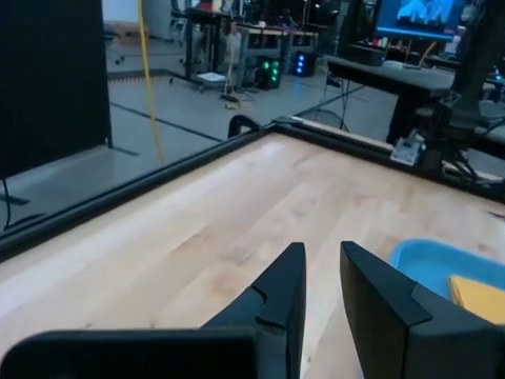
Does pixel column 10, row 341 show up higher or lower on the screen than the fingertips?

Lower

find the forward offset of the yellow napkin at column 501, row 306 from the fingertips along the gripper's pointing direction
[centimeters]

22.6 cm

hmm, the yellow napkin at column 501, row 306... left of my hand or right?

Right

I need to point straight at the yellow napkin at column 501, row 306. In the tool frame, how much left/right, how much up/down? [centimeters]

Right: 23.5 cm; down: 20.0 cm

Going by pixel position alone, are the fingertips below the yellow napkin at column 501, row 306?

No

